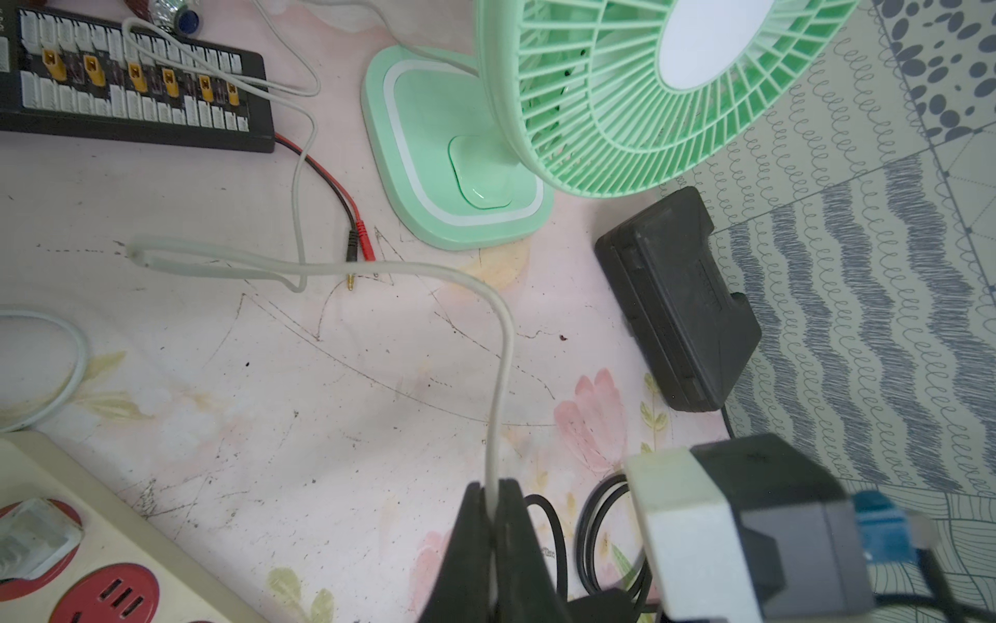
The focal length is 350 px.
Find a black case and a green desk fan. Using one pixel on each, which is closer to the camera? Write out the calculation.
Black case: at (678, 303), depth ≈ 40.9 cm
Green desk fan: at (647, 98), depth ≈ 19.1 cm
Depths: 19.1 < 40.9
Closer to the camera: green desk fan
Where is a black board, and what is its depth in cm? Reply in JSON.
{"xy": [128, 92], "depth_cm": 21.9}
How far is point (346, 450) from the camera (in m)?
0.256
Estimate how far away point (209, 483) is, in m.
0.214
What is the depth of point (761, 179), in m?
0.503
